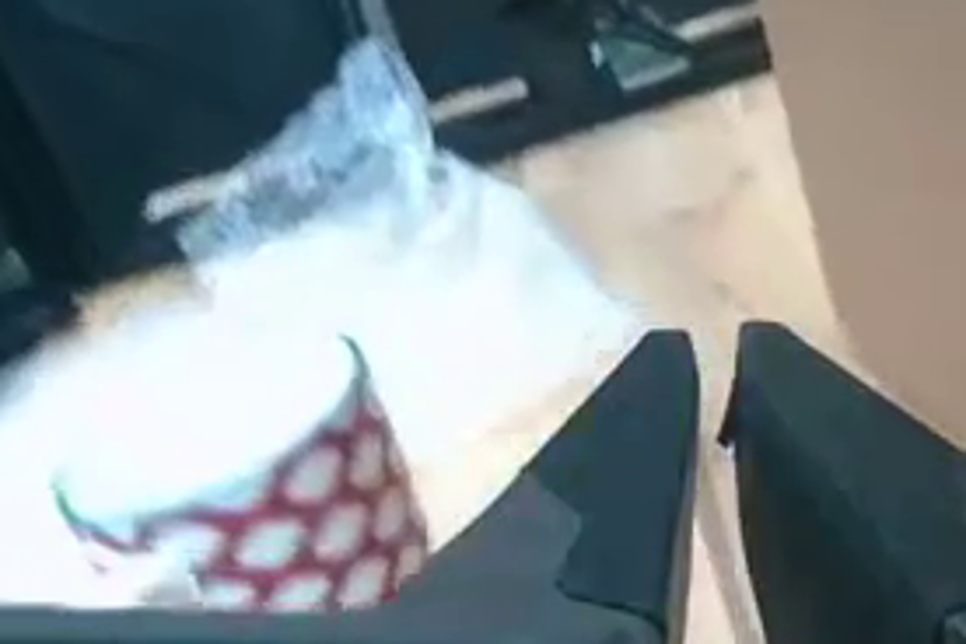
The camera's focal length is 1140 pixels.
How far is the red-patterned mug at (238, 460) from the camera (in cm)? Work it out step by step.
Physical span ~ 8.9 cm
Edge pixels: (64, 460), (400, 460)
Apparent span = 400 - 64 = 336 px
Depth = focal length * physical span / apparent span = 1140 * 8.9 / 336 = 30.2 cm
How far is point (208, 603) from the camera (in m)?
0.281
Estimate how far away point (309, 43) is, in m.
0.762
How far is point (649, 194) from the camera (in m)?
0.626
